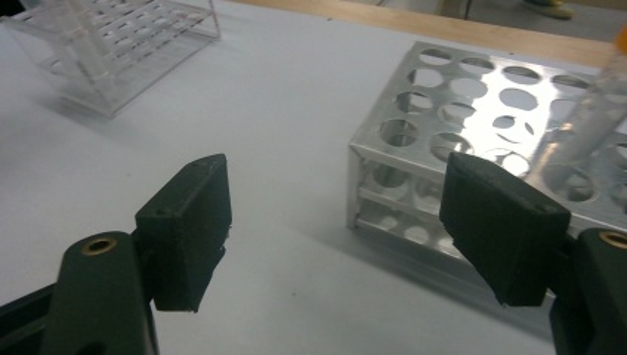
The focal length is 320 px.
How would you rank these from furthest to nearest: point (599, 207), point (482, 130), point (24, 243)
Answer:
point (24, 243) > point (482, 130) > point (599, 207)

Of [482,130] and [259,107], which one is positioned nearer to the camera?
[482,130]

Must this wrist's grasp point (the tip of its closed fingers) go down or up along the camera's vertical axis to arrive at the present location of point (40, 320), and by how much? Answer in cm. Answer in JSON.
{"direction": "down", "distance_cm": 2.0}

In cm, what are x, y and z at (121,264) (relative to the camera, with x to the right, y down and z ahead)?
(-3.7, 1.7, 6.2)

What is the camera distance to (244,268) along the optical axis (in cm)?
18.7

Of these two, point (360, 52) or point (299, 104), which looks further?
point (360, 52)

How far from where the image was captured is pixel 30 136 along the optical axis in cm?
27.2

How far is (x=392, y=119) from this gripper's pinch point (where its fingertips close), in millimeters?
61

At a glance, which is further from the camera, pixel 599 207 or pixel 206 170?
pixel 599 207

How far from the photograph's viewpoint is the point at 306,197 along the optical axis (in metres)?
0.218

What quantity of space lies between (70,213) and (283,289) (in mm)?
159

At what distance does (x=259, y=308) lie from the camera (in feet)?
0.564

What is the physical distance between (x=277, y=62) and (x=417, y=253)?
0.234 metres

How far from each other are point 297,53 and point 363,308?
0.860 ft

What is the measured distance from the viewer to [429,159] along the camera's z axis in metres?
0.137

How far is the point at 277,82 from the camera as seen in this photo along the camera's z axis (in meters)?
0.305

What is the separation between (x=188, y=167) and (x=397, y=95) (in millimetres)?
115

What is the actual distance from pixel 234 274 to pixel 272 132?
12.0 centimetres

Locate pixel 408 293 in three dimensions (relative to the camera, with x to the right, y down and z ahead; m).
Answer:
(0.052, 0.063, 0.173)

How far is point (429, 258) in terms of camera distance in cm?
18.6

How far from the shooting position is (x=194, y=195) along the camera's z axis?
7.7 cm

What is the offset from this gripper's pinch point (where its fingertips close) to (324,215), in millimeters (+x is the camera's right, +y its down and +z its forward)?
(-1, 18, 96)

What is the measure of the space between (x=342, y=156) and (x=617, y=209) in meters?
0.155

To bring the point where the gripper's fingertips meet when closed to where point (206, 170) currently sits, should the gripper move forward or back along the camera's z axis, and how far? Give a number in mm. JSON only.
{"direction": "back", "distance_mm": 24}

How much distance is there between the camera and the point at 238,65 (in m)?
0.327

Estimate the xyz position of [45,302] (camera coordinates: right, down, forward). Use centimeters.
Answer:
(-5.2, 2.4, 6.1)

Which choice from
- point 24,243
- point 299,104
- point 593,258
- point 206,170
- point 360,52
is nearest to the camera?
point 593,258
